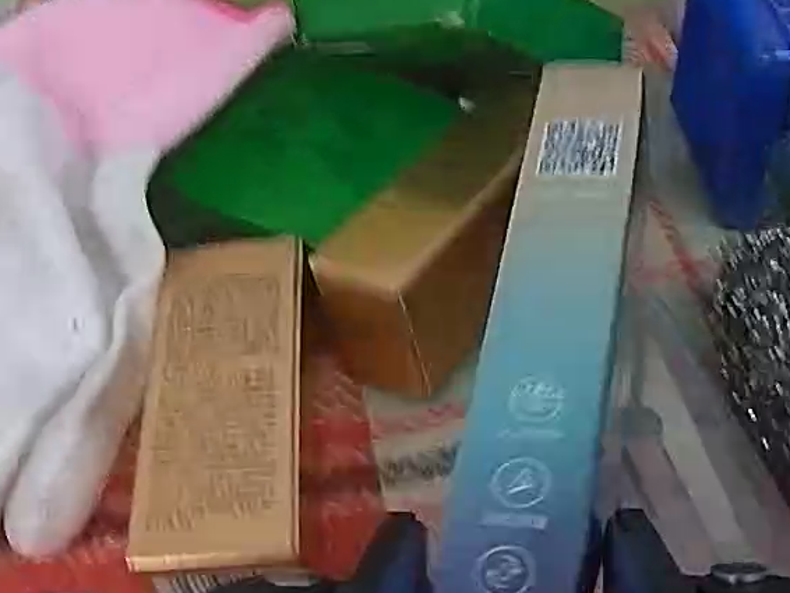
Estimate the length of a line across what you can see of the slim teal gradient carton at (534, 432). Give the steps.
Actual span ≈ 2.0 cm
Opposite edges: (466, 419), (601, 445)
Span in pixels = √((601 - 466)² + (445 - 419)²) = 137 px
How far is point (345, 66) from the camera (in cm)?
26.6
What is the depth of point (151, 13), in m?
0.247
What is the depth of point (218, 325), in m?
0.202
